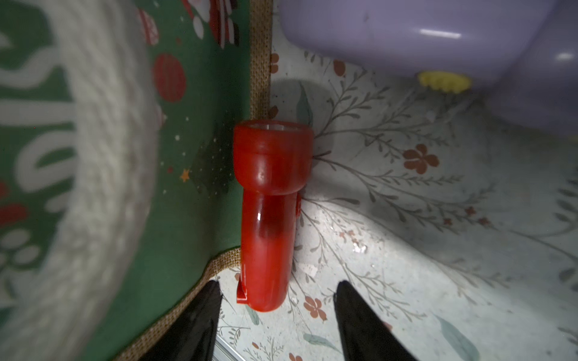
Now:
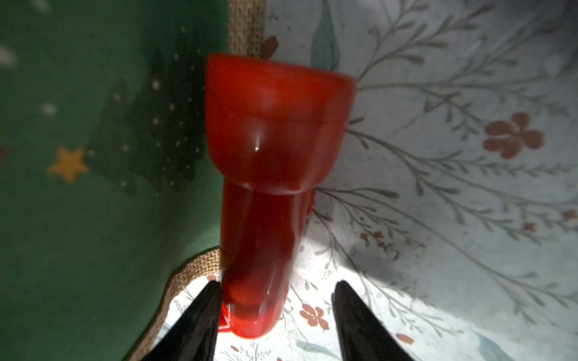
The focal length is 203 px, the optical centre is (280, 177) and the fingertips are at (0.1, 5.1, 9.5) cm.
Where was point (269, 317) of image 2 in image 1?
[276, 293]
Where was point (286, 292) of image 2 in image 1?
[288, 275]
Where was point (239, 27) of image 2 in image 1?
[256, 102]
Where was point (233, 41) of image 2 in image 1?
[253, 110]
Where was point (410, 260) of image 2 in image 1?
[376, 252]
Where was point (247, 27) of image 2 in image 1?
[260, 102]
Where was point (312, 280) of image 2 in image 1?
[310, 274]
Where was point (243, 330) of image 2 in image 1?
[257, 303]
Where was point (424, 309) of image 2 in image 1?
[393, 295]
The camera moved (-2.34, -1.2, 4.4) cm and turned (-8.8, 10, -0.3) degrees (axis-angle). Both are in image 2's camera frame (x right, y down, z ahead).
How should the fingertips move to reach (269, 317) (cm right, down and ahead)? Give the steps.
In image 1: (276, 293)
Lens distortion: small
With the camera's turn undone = (276, 293) rotated by (8.8, -10, 0.3) degrees = (241, 256)
Parallax in y = 256 - 317 = -61 px
Pixels from centre = 256 - 177 = 79 px
Depth = (focal length * move down - pixels from centre * move ahead) / parallax = (203 * (-1.2) - 79 * 4.4) / (-61) = (-243.6 - 347.6) / (-61) = -591.2 / (-61) = 9.7 cm
Right of the camera ≈ -0.5 cm
Down from the camera ≈ 6.3 cm
From the fingertips = (right, down, depth) - fingertips = (-0.5, 6.3, 9.7) - (0.1, 5.1, 9.5) = (-0.6, 1.2, 0.2) cm
Between the fingers? maybe
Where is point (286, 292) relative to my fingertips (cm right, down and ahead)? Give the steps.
In image 1: (288, 275)
Lens distortion: small
With the camera's turn undone = (288, 275) rotated by (8.8, -10, 0.3) degrees = (252, 239)
Parallax in y = 239 - 292 = -53 px
Pixels from centre = 239 - 177 = 62 px
Depth = (focal length * move down - pixels from centre * move ahead) / parallax = (203 * (-1.2) - 62 * 4.4) / (-53) = (-243.6 - 272.8) / (-53) = -516.4 / (-53) = 9.7 cm
Right of the camera ≈ 0.3 cm
Down from the camera ≈ 5.2 cm
From the fingertips = (right, down, depth) - fingertips = (0.3, 5.2, 9.7) - (0.1, 5.1, 9.5) = (0.2, 0.1, 0.2) cm
Between the fingers? yes
